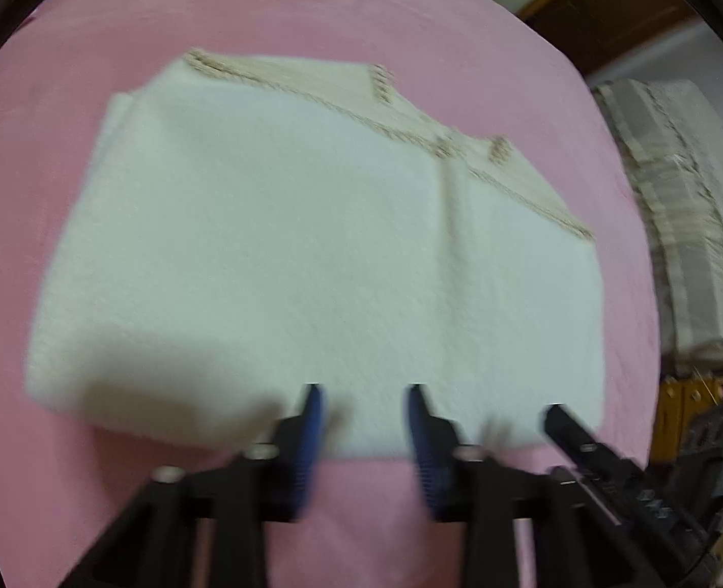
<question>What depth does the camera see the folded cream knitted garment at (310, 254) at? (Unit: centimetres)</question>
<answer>That's 22.0 cm.</answer>
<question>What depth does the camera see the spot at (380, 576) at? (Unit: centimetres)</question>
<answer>That's 19.8 cm.</answer>
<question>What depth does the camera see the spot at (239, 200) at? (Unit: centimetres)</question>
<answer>That's 20.5 cm.</answer>
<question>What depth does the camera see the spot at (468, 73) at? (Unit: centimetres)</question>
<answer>That's 42.5 cm.</answer>
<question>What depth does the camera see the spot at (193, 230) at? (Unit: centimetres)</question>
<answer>That's 19.0 cm.</answer>
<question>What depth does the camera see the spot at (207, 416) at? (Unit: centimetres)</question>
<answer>That's 17.4 cm.</answer>
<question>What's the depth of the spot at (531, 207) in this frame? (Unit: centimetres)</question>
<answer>I'd estimate 36.4 cm.</answer>
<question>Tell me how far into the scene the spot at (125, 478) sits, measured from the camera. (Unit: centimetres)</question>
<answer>I'd say 14.4 cm.</answer>
